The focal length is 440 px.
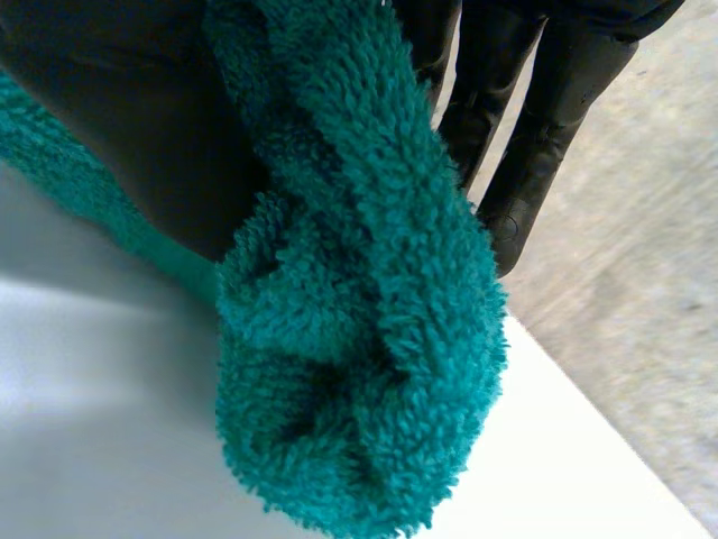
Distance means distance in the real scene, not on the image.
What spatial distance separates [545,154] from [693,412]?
18.94 inches

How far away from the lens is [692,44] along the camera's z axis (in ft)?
1.674

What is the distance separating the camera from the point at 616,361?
0.501m

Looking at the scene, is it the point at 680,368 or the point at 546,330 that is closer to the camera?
the point at 680,368

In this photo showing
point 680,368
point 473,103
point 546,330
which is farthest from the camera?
point 546,330

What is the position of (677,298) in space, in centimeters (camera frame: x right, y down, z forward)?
(35.1, 3.5, 47.8)

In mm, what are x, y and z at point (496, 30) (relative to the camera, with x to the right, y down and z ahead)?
(35, -59, 109)

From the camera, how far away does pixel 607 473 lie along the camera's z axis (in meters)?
0.334

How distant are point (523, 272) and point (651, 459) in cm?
24.8

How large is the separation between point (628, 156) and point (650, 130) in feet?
0.119

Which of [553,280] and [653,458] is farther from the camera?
[553,280]

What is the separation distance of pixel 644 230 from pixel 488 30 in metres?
0.498

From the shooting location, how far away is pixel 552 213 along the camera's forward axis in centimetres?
57.2

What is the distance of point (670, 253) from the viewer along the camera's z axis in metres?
0.488

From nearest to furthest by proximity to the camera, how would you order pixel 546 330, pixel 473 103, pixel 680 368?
pixel 473 103 < pixel 680 368 < pixel 546 330

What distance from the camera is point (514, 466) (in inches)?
8.96

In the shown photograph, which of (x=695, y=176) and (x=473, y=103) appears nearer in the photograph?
(x=473, y=103)

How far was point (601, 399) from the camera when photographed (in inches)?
19.80

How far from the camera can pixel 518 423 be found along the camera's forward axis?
278 mm

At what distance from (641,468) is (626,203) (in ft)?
0.957

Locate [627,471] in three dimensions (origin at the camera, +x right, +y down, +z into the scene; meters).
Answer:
(0.242, 0.182, 0.388)

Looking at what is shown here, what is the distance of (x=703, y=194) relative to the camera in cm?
47.9

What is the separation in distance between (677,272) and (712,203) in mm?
81
